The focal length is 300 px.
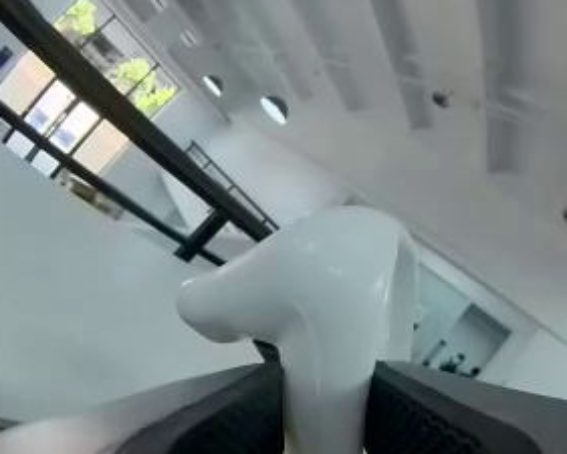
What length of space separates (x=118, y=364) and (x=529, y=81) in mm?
4114

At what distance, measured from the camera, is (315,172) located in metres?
6.14

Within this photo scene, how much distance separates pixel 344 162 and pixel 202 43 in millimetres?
4623

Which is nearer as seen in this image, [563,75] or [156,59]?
[563,75]

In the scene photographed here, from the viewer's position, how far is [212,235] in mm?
1284

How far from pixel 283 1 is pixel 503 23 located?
3738 mm

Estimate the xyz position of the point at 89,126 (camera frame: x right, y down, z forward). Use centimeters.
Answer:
(-471.1, -238.5, 661.9)

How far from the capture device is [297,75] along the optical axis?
6.41 meters

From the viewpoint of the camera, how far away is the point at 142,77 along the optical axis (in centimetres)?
700.4

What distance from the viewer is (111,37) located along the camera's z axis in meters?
6.25

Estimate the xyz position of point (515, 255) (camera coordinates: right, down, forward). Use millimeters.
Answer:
(3170, 413, 3510)

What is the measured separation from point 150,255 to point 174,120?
7.74 meters

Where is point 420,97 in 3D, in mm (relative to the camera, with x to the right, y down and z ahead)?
(2267, -2173, 4546)

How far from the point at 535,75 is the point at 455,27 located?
109.7 centimetres

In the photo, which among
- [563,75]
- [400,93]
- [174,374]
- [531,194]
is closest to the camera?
[174,374]

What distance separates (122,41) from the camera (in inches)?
251.41

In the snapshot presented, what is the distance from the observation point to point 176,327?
735mm

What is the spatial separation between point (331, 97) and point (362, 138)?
123.9 cm

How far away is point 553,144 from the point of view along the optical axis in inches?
112.36

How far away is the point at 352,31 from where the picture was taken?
4.32 meters

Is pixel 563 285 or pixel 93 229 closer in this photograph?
pixel 93 229

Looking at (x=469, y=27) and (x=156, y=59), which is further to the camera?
(x=156, y=59)

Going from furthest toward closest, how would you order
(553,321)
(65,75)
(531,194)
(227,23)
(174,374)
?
(227,23)
(531,194)
(553,321)
(65,75)
(174,374)
